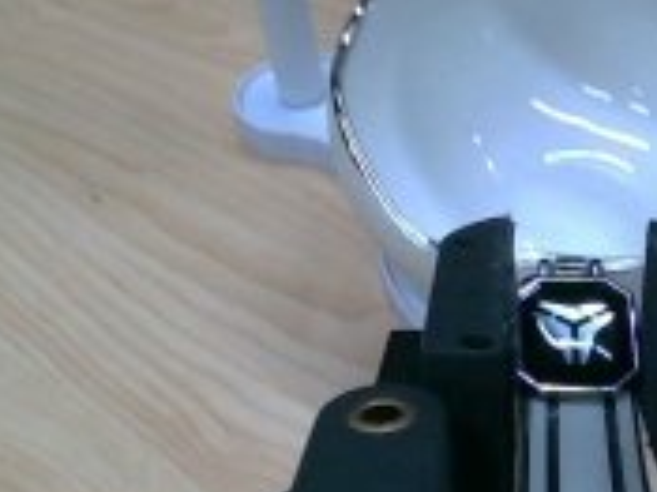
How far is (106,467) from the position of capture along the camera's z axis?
0.878ft

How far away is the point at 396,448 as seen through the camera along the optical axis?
6.7 centimetres

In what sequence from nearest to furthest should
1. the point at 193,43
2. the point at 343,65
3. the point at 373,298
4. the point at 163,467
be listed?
the point at 343,65, the point at 163,467, the point at 373,298, the point at 193,43

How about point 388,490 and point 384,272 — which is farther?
point 384,272

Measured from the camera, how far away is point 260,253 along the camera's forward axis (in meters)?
0.319

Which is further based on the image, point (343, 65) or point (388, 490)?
point (343, 65)

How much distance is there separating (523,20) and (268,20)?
104mm

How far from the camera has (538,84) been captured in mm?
282

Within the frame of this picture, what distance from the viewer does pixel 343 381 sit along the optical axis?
27.1 cm

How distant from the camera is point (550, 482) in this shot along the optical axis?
3.28 inches

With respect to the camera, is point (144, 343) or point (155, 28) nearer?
point (144, 343)

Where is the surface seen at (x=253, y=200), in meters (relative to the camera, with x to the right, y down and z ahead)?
(-0.028, -0.018, 0.340)

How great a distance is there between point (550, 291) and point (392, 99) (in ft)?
0.559

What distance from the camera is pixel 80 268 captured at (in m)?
0.330

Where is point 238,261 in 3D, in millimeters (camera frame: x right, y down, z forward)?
(-31, 6, 318)

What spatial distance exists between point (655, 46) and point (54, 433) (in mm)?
230

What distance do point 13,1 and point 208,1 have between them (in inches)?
4.16

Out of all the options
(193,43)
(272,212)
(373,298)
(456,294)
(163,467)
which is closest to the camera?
(456,294)

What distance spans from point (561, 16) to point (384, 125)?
71 millimetres

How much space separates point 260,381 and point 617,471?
20.3 centimetres

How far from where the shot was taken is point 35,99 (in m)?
0.415

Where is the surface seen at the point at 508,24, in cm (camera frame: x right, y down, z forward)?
(6.1, -7.6, 27.4)

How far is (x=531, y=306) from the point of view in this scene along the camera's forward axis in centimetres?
10.9
